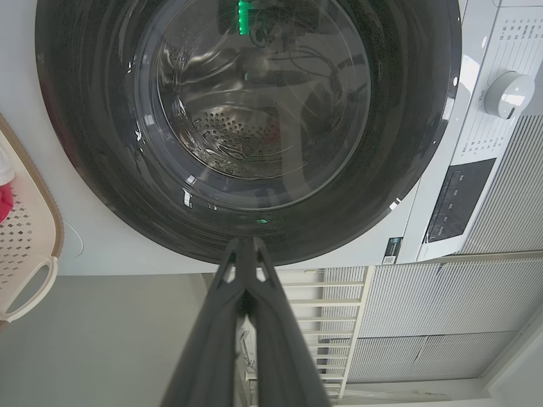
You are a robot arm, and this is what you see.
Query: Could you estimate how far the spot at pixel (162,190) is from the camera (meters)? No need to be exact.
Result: Looking through the camera, the spot at pixel (162,190) is about 0.42 meters away.
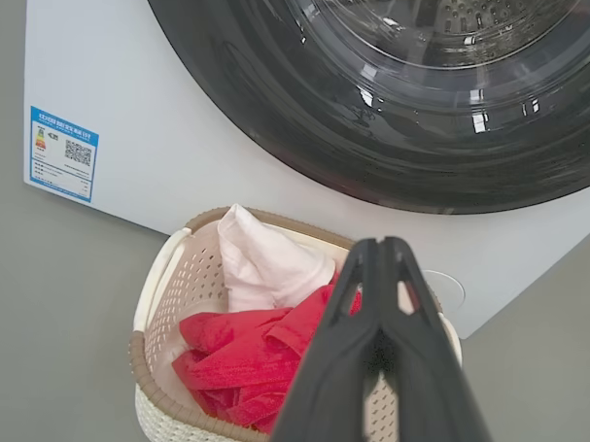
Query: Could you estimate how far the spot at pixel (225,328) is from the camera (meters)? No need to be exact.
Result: Looking through the camera, the spot at pixel (225,328) is about 0.49 meters away.
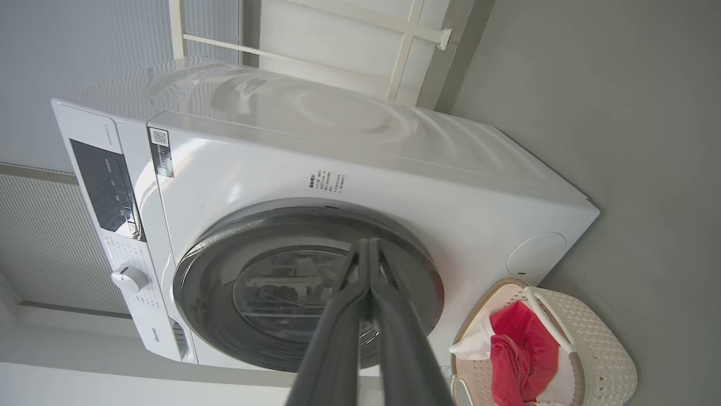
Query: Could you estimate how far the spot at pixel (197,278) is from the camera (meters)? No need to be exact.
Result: Looking through the camera, the spot at pixel (197,278) is about 0.43 meters away.
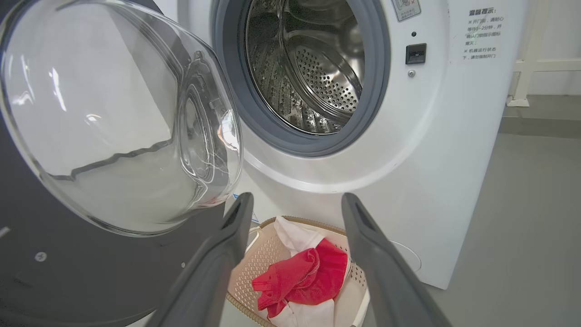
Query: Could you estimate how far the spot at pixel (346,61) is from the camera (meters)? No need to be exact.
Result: Looking through the camera, the spot at pixel (346,61) is about 0.67 meters away.
